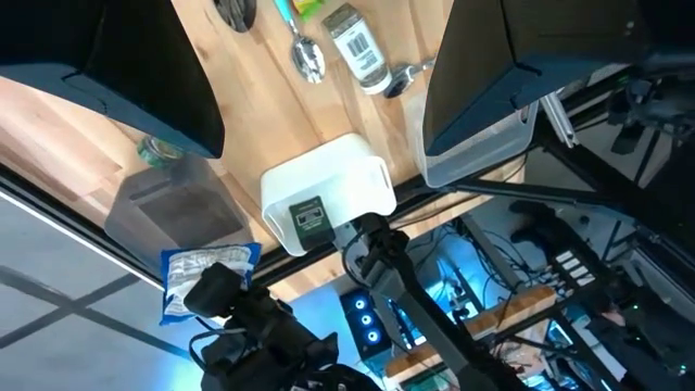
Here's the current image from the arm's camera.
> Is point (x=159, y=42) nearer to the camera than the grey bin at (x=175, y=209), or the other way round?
point (x=159, y=42)
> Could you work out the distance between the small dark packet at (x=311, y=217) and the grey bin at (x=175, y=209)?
approximately 21.2 centimeters
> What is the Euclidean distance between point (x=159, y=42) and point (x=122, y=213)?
approximately 44.5 centimeters
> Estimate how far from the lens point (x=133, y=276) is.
approximately 174.0 centimeters
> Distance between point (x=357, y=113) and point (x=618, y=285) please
approximately 154.7 centimeters
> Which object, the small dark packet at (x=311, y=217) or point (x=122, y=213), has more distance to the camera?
the small dark packet at (x=311, y=217)
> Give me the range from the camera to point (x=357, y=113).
approximately 54.1 centimeters
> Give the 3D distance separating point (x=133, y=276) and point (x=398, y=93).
approximately 175.4 centimeters
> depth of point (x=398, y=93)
approximately 52.2 centimeters
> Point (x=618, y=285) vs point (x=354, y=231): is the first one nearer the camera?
no
